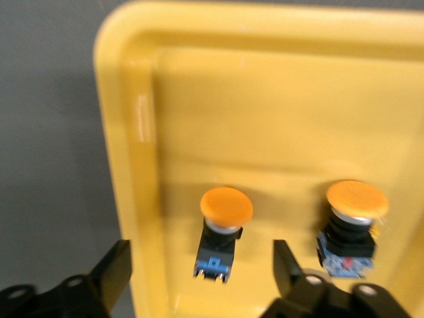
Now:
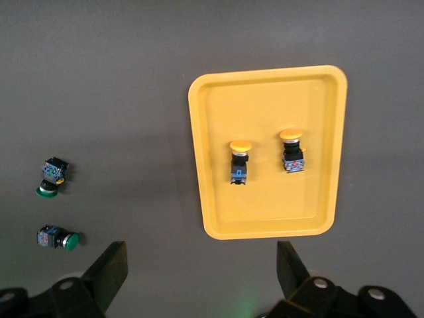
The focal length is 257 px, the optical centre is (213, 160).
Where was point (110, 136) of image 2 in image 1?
out of view
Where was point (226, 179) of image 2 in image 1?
[190, 250]
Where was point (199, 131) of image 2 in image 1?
[127, 157]
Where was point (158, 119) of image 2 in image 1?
[44, 108]
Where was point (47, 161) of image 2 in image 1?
out of view
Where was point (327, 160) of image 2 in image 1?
out of view
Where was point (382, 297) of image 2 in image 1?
on the gripper
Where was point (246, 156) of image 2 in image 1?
[237, 232]
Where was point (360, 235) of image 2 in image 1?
out of view
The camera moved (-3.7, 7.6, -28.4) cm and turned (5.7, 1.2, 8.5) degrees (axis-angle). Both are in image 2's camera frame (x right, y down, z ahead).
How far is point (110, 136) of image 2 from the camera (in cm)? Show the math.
Match in image 1: out of view, so can't triangulate
Estimated depth ≈ 50.2 cm
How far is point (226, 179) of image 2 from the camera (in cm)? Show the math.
Match in image 1: (190, 250)
Lens distortion: small
With the camera's turn undone = (190, 250) rotated by (-5.7, -1.2, -8.5) degrees = (200, 283)
Disparity in y = 283 - 179 = 104 px
Pixels from centre = 283 - 160 = 123 px
Depth = (focal length · move down - pixels from centre · move ahead) / disparity = (257 · 7.6 - 123 · (-28.4)) / 104 = (1953.2 - (-3493.2)) / 104 = 5446.4 / 104 = 52.4 cm
